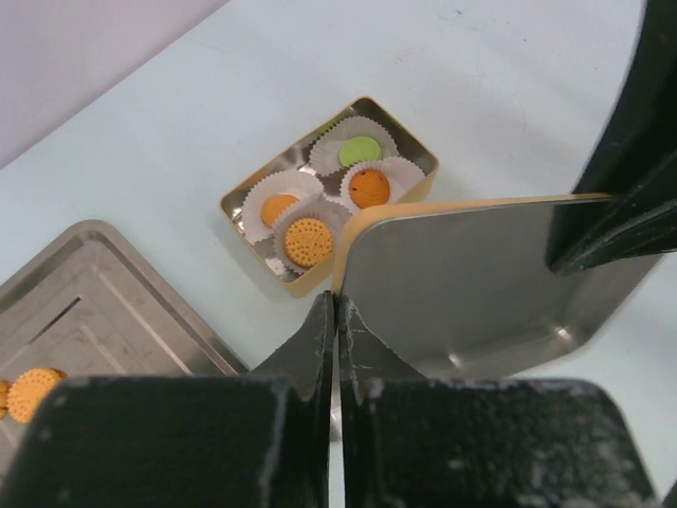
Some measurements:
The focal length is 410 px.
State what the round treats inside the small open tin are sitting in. The round treats are sitting in white fluted paper cups.
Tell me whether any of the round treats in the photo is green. Yes, one is green.
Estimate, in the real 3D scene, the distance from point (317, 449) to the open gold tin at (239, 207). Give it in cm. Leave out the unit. 37.4
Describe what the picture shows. A gripper with black fingers holds a gold-rimmed metal tin or lid above a white surface, near an open tin of round treats in paper cups and a metal tray with more cookies on it.
